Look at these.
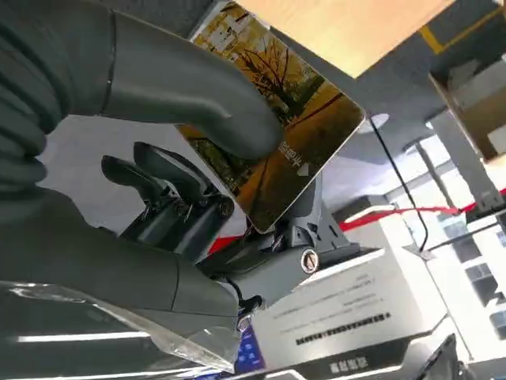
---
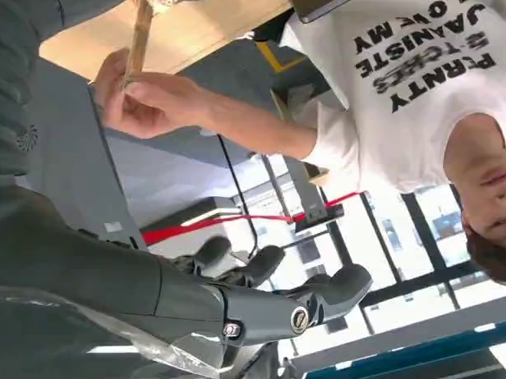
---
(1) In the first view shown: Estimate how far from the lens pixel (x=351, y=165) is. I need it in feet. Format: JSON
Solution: {"estimate_ft": 11.4}
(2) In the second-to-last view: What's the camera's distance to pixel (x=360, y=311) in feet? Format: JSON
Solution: {"estimate_ft": 13.0}
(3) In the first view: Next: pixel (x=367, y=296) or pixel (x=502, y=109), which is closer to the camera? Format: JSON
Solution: {"estimate": "pixel (x=502, y=109)"}
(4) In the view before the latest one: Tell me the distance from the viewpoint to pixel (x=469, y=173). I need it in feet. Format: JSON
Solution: {"estimate_ft": 8.9}
